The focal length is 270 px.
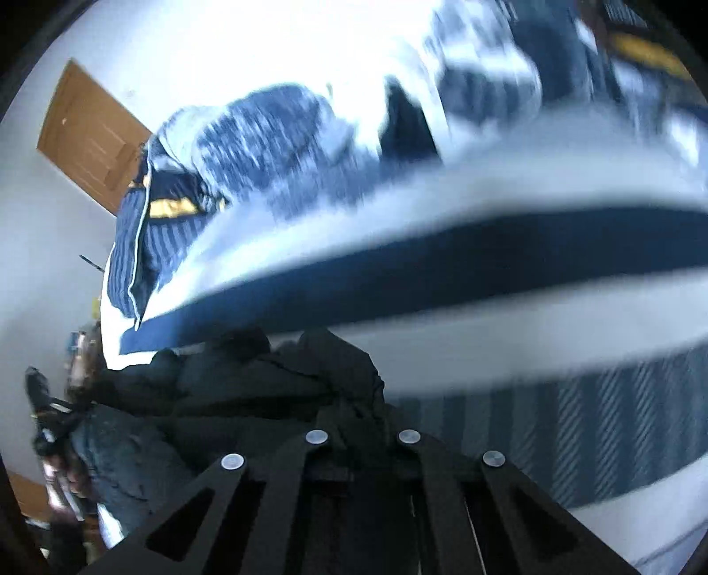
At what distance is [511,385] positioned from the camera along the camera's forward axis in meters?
0.160

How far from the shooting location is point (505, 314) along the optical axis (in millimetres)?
184

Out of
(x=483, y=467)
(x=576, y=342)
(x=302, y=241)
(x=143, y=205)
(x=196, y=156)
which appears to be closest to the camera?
(x=483, y=467)

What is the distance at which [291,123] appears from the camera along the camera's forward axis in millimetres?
358

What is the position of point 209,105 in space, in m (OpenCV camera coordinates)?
(-0.325, -0.453, 0.397)

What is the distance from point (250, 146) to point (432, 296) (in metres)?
0.430

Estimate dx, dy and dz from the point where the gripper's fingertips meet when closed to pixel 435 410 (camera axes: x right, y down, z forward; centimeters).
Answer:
(5.3, 3.3, 5.0)

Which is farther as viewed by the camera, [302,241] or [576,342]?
[302,241]

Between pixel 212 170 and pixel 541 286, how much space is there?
626 mm

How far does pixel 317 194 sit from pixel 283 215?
0.066m

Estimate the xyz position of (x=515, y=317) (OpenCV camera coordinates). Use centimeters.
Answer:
(11.6, 0.4, 17.9)

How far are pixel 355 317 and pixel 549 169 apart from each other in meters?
0.267

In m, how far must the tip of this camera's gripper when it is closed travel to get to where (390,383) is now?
0.082

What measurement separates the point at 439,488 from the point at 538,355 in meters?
0.143

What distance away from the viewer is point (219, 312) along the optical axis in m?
0.378

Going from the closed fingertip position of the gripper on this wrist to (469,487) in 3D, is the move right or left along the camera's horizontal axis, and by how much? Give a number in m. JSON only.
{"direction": "right", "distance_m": 0.032}

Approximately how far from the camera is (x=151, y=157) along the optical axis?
509 mm

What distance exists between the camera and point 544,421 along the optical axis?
138mm

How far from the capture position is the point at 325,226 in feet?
1.103

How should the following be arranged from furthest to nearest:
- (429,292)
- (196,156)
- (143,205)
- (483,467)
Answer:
(143,205) > (196,156) > (429,292) > (483,467)

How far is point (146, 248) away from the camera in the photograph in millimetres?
583

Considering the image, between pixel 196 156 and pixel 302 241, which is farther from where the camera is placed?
pixel 196 156

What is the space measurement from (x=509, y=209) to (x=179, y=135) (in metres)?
0.718

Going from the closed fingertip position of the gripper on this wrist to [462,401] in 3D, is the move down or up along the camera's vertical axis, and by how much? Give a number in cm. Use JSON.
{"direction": "down", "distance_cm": 2.5}

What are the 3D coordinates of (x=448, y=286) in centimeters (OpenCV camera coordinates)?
(7.4, -2.2, 21.9)

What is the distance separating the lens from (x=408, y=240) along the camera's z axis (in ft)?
0.854

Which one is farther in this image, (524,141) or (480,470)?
(524,141)
